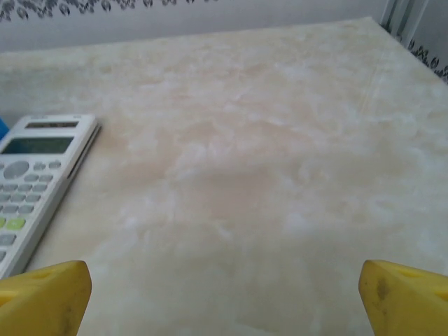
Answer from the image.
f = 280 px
Prompt: what's the forward distance to the calculator from the fingertips along the gripper's axis
Use a full sentence.
Response: Depth-wise, along the approach, the calculator lies in front of the fingers by 145 millimetres.

Prompt: left/right distance from the fingertips to the calculator
Use a full sentence.
Response: The horizontal offset in the image from the tool tip to the calculator is 150 millimetres to the left.

